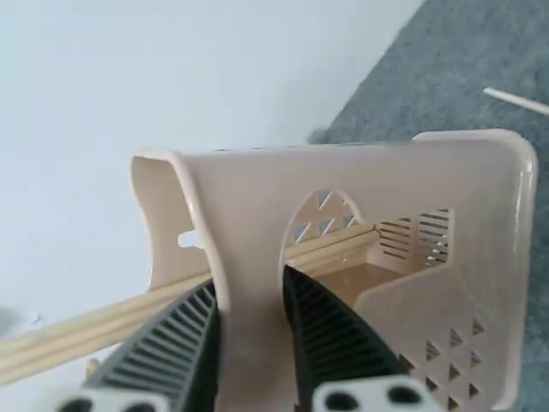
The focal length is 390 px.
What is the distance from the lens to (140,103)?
0.407 meters

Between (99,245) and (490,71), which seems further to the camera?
(99,245)

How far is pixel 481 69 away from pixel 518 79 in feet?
0.132

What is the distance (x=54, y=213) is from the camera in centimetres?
43.6

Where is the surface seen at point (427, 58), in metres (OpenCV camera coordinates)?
(0.169, -0.164, 0.428)

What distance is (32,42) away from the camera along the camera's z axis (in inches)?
13.66

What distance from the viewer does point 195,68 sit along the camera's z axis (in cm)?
40.9

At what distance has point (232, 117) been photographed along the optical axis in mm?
453

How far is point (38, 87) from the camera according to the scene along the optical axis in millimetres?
367

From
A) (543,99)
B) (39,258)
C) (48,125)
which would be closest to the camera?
(543,99)

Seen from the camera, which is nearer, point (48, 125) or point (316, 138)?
point (48, 125)

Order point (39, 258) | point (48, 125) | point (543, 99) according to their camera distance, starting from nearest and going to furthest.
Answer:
point (543, 99)
point (48, 125)
point (39, 258)

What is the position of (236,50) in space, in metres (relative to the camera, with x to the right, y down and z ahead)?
(-0.040, -0.168, 0.415)

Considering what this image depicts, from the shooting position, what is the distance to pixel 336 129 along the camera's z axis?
1.636 ft

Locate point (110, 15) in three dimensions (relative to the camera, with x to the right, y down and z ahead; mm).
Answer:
(-151, -177, 358)

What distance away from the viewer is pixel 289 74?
45.2cm

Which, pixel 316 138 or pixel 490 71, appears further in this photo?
pixel 316 138

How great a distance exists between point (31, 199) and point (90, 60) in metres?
0.165

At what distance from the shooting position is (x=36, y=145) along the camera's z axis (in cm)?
39.3

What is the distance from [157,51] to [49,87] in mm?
108

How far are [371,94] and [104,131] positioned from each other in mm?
311

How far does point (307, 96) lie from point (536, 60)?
0.234 metres

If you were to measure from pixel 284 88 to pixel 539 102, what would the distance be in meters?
0.256
